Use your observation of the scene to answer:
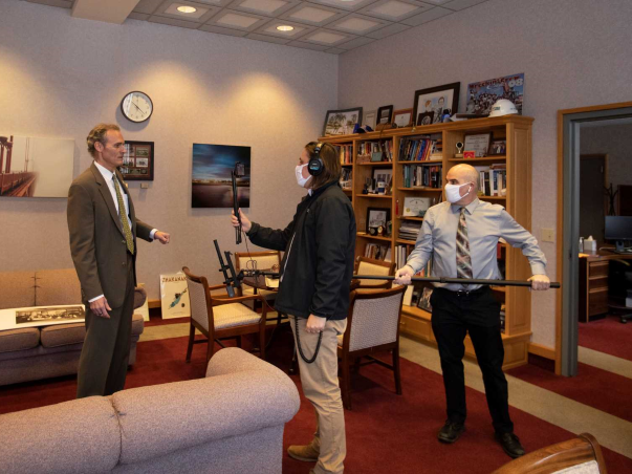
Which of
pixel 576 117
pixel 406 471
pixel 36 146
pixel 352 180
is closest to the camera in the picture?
pixel 406 471

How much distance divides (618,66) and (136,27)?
185 inches

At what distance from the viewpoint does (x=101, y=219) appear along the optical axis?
2.88 m

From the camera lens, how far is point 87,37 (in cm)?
547

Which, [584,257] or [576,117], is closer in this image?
[576,117]

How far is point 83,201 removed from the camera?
2.82 m

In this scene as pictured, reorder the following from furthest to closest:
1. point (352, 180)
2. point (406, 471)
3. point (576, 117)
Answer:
point (352, 180), point (576, 117), point (406, 471)

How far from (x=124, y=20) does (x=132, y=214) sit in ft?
10.8

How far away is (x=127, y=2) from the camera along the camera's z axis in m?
4.91

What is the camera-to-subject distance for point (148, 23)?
580cm

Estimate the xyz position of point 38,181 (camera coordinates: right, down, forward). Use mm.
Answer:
(-2832, -561, 5232)

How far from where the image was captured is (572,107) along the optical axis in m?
4.42

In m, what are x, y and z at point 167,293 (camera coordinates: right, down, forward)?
(-1.72, 0.65, 6.01)

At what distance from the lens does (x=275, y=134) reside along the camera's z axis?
6721mm

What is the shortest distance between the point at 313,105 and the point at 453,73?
212 centimetres

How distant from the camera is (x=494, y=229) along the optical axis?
3.13 meters

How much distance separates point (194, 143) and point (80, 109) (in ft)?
4.21

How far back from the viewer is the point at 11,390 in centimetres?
379

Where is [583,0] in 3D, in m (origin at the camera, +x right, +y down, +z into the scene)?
(2.13, -1.89, 4.29)

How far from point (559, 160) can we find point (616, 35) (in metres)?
1.01

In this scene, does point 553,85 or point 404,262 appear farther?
point 404,262

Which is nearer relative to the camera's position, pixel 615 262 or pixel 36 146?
pixel 36 146

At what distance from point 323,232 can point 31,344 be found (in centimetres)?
261
